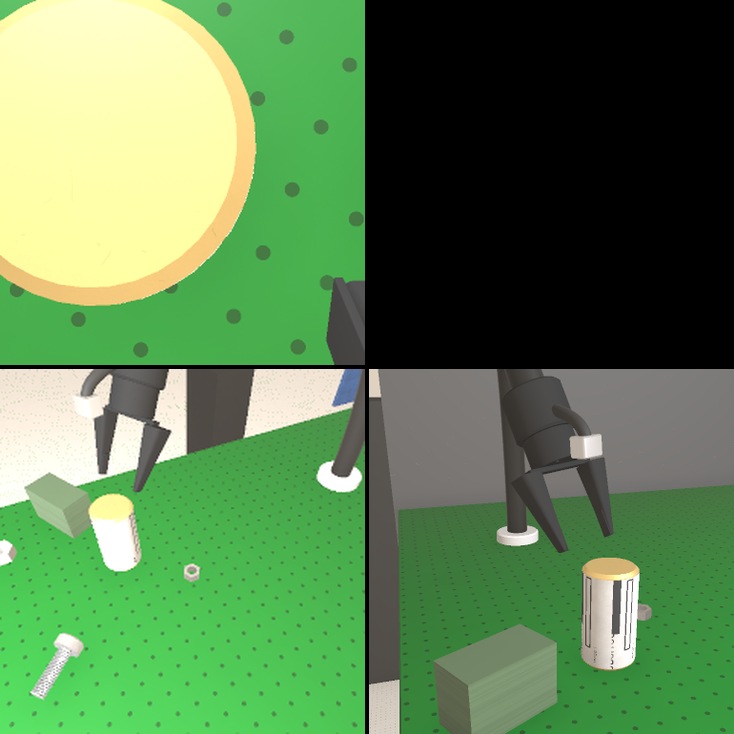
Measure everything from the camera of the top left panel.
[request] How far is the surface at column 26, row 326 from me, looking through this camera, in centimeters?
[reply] Maybe 24cm.
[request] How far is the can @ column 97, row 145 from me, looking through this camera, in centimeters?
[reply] Maybe 12cm.
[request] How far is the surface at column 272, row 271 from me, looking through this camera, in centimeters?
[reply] Maybe 24cm.
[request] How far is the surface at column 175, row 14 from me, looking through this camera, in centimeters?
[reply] Maybe 13cm.
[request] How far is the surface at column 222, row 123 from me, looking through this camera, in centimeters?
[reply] Maybe 12cm.
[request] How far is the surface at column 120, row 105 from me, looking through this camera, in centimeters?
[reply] Maybe 13cm.
